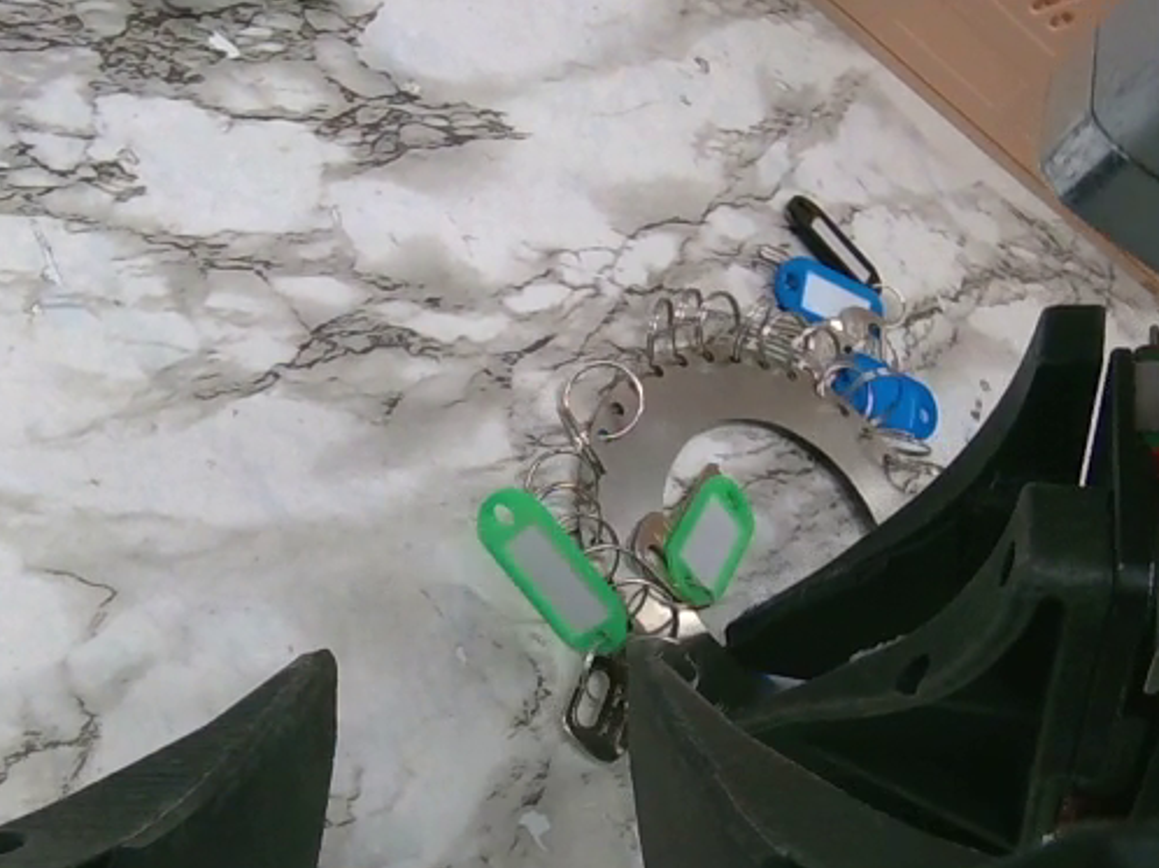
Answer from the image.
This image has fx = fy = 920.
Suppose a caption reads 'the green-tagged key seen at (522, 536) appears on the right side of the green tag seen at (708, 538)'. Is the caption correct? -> no
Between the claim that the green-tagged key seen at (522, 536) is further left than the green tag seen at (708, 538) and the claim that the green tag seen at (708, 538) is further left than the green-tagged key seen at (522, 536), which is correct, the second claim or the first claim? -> the first claim
